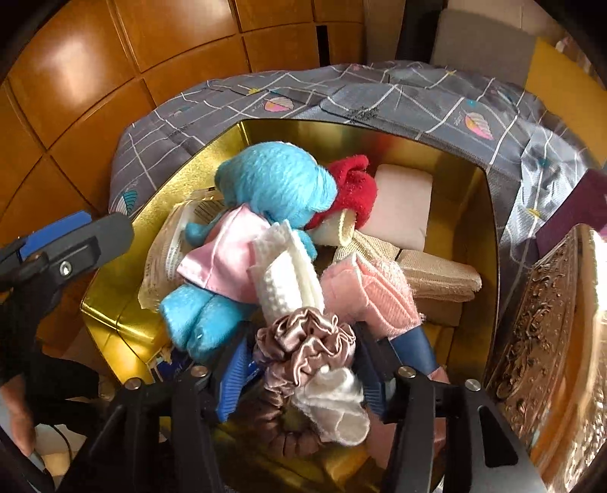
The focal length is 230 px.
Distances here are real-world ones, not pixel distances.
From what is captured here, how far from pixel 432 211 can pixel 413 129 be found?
165 millimetres

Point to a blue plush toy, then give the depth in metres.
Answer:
(273, 182), 0.126 metres

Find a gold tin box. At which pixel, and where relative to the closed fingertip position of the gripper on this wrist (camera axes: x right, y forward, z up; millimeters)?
(489,227), offset (135, -2, 64)

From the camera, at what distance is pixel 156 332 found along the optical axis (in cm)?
17.1

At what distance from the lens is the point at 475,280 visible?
10.9cm

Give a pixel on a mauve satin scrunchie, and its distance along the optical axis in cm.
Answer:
(303,341), 8.8 cm

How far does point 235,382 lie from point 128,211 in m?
0.323

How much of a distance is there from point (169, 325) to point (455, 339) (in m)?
0.179

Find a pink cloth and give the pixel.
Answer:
[372,296]

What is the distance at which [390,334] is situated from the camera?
0.107 metres

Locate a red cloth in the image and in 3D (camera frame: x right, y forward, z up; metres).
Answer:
(352,186), at (0.035, 0.150, 0.054)

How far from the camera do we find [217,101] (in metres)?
0.431

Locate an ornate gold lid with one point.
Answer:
(546, 334)

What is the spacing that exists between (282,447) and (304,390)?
57mm

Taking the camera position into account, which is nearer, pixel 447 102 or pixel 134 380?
pixel 134 380

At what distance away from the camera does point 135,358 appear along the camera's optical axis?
0.490ft

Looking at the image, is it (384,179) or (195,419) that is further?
(384,179)

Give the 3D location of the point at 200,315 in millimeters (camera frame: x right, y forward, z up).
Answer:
(-52, 111, -26)

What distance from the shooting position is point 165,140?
370 mm

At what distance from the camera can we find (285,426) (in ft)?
0.367

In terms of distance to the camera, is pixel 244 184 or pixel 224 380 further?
pixel 244 184

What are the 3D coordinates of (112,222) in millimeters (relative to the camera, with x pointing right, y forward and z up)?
(-79, 73, 18)

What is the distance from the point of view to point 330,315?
0.097 meters
